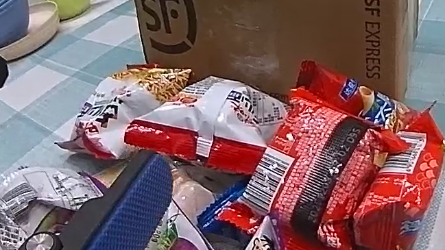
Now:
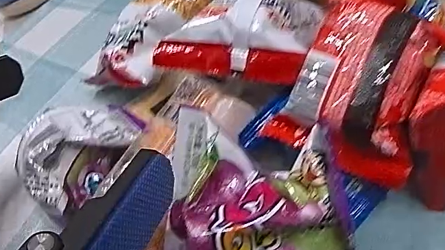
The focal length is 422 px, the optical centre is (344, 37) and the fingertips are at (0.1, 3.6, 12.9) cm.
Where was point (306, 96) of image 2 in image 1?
[261, 189]
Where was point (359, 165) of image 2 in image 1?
out of view
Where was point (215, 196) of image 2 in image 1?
out of view
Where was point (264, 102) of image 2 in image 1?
[223, 189]
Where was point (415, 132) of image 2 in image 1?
[358, 229]
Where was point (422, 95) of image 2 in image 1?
[367, 196]
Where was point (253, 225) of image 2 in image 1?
out of view
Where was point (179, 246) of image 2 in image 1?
out of view
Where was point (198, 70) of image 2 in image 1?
[166, 153]
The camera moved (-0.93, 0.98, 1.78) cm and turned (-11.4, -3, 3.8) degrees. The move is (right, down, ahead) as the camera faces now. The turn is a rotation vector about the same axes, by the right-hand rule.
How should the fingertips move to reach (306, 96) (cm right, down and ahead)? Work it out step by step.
Same point in image 1: (261, 189)
Lens distortion: too large to triangulate
Estimated depth ≈ 19.0 cm
Right of the camera = (x - centre x) × depth / focal length = (306 - 344) × 19.0 / 422 = -1.7 cm
Down from the camera = (y - centre y) × depth / focal length = (96 - 37) × 19.0 / 422 = 2.7 cm
From the fingertips = (right, down, depth) - fingertips = (-1.7, 2.7, 19.0) - (0.1, 3.6, 12.9) = (-1.8, -0.9, 6.1) cm
Between the fingers? no
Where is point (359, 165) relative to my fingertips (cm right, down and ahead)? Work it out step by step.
Same point in image 1: out of view, so can't triangulate
Estimated depth ≈ 18.3 cm
Right of the camera ≈ 0.7 cm
Down from the camera ≈ 5.7 cm
From the fingertips = (right, down, depth) - fingertips = (0.7, 5.7, 18.3) - (0.1, 3.6, 12.9) = (0.6, 2.1, 5.4) cm
Between the fingers? no
